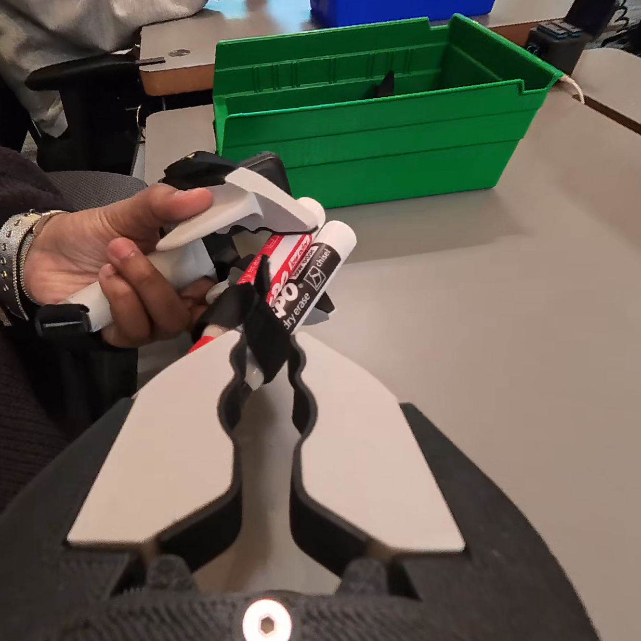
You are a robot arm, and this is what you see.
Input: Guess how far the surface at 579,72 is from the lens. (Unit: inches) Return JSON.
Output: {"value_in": 26.8}
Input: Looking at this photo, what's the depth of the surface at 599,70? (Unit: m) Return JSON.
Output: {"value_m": 0.683}
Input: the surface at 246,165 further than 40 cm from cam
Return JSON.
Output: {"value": false}
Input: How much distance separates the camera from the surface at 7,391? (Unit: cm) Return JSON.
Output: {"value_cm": 21.4}
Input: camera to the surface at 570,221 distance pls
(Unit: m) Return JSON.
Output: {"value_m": 0.412}
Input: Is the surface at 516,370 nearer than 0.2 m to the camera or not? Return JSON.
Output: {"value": false}
